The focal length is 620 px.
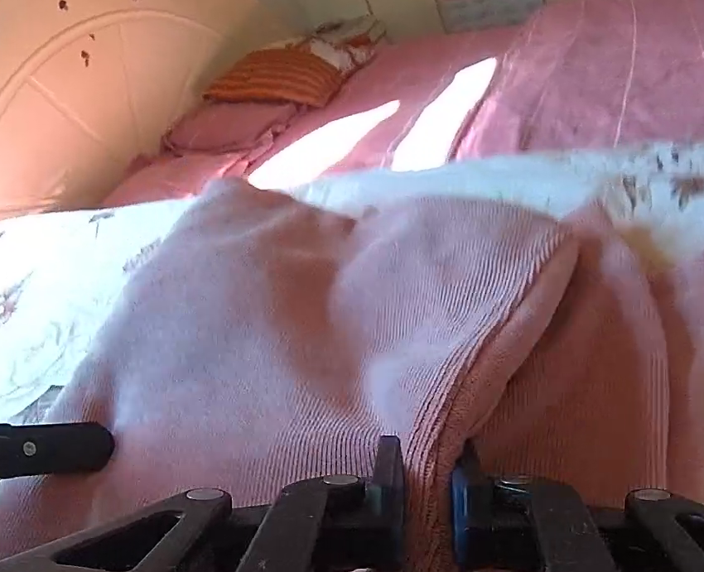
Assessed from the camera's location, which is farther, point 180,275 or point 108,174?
point 108,174

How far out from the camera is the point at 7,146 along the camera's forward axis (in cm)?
125.3

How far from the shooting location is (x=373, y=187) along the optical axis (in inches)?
15.00

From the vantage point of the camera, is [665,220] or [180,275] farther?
[665,220]

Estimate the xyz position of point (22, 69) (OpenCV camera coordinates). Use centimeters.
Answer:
(-80.3, -51.6, 127.6)

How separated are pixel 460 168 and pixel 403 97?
117.3cm

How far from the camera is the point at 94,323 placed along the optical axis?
0.390 m

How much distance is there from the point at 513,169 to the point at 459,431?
0.811 feet

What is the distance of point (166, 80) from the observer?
1.713 metres

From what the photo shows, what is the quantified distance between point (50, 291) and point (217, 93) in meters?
1.400

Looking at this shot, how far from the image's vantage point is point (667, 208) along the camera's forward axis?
26.2 centimetres

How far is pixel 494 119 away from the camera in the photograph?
99.4cm

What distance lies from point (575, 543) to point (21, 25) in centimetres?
160.0

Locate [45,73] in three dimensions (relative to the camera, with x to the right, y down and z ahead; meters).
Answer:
(-0.768, -0.520, 1.335)

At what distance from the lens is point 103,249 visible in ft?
1.589

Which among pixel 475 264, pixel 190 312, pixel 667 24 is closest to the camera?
pixel 475 264

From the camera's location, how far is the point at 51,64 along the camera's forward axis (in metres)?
1.349
